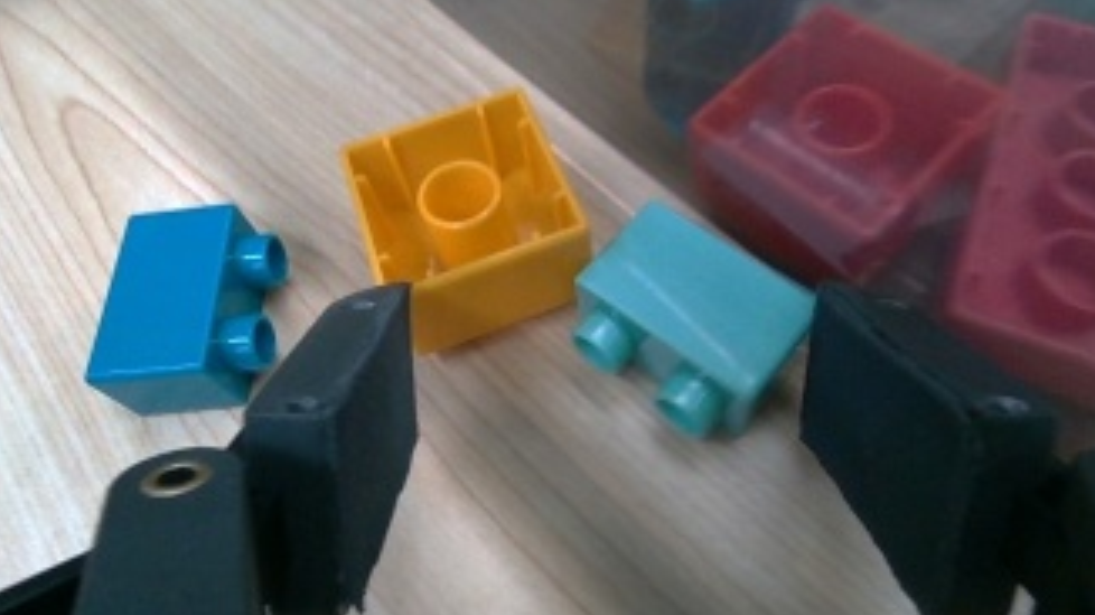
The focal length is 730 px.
Judging by the image, how wide do you think the teal block seen at (693, 320) is? Measure in centimeters.

The teal block seen at (693, 320) measures 3 cm across.

For the blue block seen at (186, 304), is its width over 6 cm? (Y/N)

N.

How far is it from the orange block seen at (465, 220) over to the blue block seen at (186, 304)? Measure in centimeters.

The real-world distance between the orange block seen at (465, 220) and the blue block seen at (186, 304) is approximately 5 cm.

How far into the scene is the blue block seen at (186, 304), counting from the camera? Measure in centimeters.

The distance from the camera to the blue block seen at (186, 304) is 12 cm.

